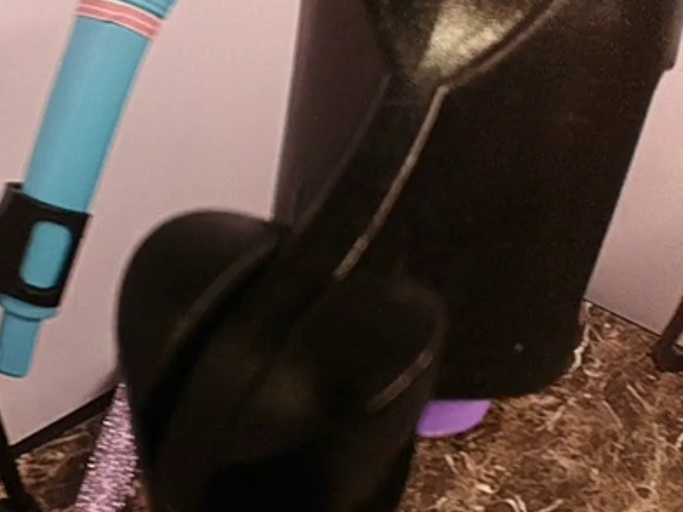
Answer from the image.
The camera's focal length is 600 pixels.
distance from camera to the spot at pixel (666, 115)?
0.711 m.

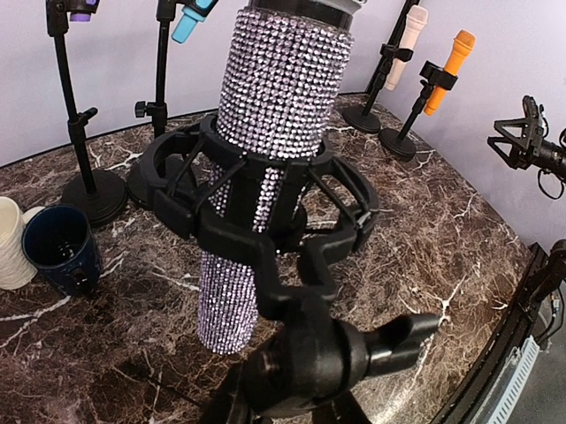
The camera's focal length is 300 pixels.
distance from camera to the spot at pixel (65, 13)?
0.209 m.

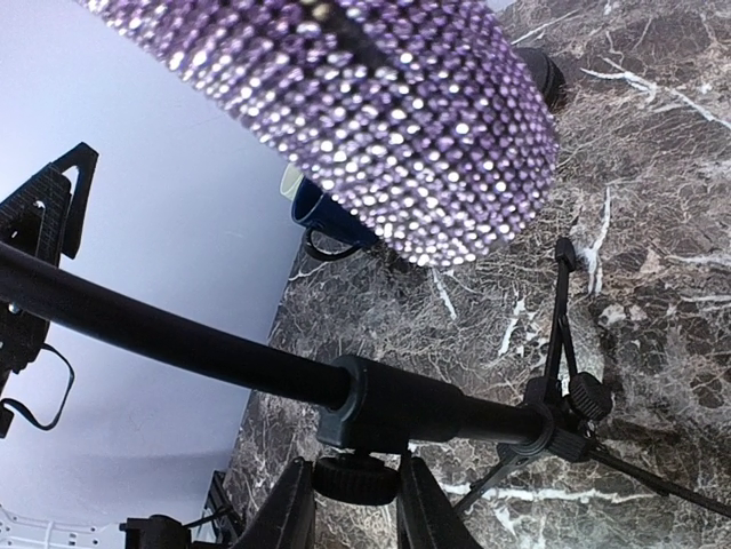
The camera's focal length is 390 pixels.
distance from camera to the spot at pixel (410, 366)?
0.306 m.

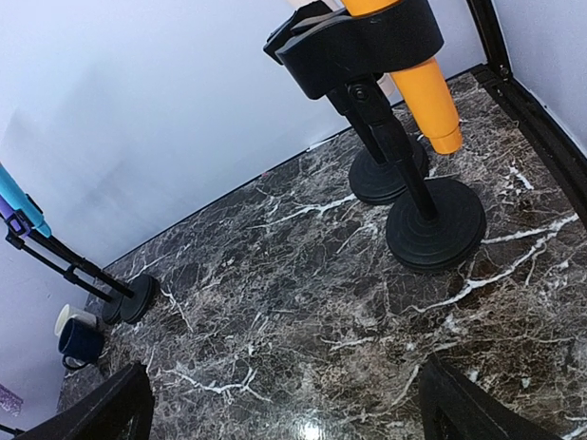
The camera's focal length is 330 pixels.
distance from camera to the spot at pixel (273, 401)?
0.317 m.

